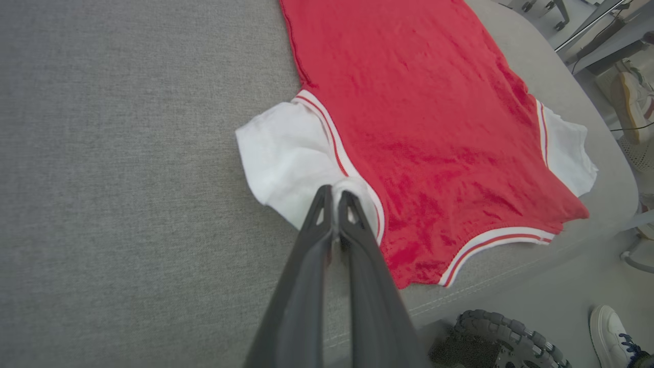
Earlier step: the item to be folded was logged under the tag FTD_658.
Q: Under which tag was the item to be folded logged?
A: FTD_658
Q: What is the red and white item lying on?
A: It is lying on a grey surface that looks like a tabletop.
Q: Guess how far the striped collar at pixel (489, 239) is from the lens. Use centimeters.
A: 22.7 centimetres
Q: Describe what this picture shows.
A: A dark two-fingered gripper reaches to the white sleeve of a red shirt with striped trim, spread out on a grey surface, with a shoe and a knobbly black tyre-like object visible near the bottom right.
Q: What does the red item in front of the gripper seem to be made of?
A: It seems to be made of soft fabric.
